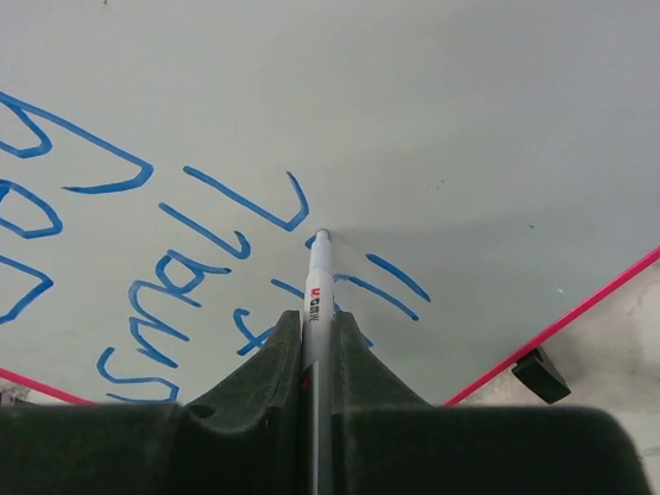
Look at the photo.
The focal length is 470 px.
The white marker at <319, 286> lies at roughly 15.4 cm from the camera.
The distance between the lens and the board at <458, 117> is 16.1 cm.
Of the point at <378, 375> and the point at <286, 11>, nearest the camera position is the point at <378, 375>.
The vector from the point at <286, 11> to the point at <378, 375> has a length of 11.0 cm.
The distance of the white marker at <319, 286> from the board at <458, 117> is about 7.5 cm.
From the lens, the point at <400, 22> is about 14.4 cm away.
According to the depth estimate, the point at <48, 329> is 20.9 cm from the camera.
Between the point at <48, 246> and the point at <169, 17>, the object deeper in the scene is the point at <48, 246>.
